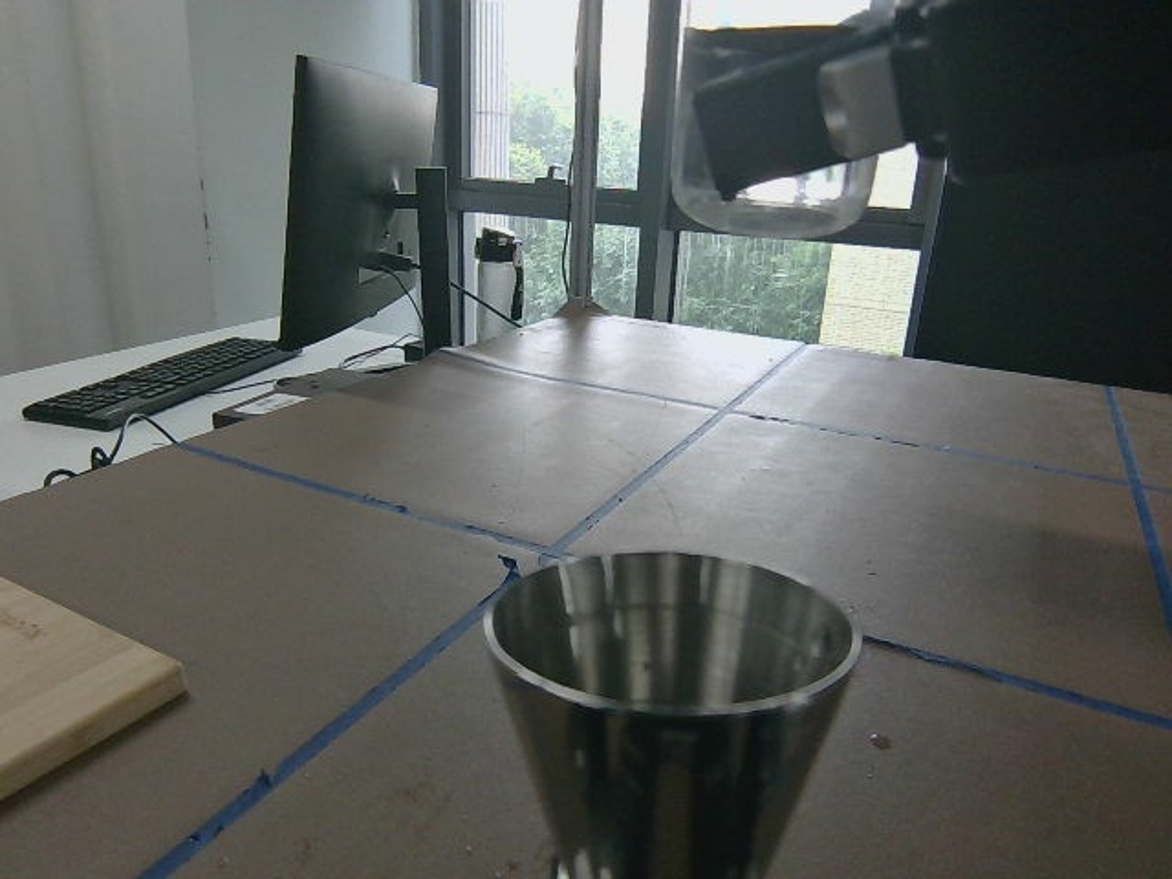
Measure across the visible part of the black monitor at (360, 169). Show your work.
Real size ~ 31.3 cm
Endpoints: (351, 325), (366, 71)
Apparent size = sqrt((366 - 351)**2 + (325 - 71)**2) = 254 px
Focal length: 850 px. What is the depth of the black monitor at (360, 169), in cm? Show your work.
Distance = focal length * real size / apparent size = 850 * 31.3 / 254 = 104.7 cm
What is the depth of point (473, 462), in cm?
77.8
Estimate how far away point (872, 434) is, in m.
0.901
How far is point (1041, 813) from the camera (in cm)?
39.2
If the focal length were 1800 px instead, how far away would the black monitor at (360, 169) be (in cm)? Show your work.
Distance = focal length * real size / apparent size = 1800 * 31.3 / 254 = 221.8 cm
